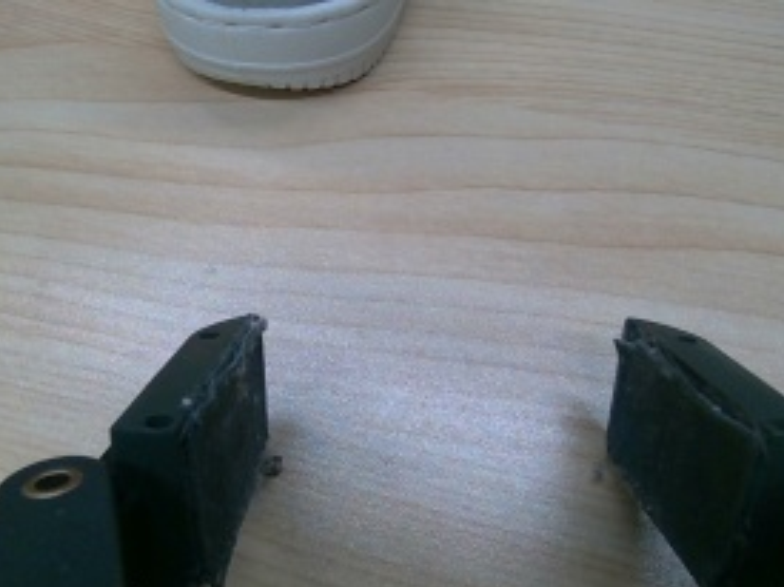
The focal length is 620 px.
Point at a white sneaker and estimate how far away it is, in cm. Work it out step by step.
Position in the image: (272, 44)
Endpoints: (172, 44), (389, 44)
Size in pixels = 389 − 172 = 217 px
Real size ≈ 5.1 cm
Depth = focal length × real size / size in pixels = 620 × 5.1 / 217 = 14.6 cm
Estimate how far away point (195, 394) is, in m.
0.069
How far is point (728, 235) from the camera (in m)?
0.129
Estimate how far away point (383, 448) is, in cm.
10.6
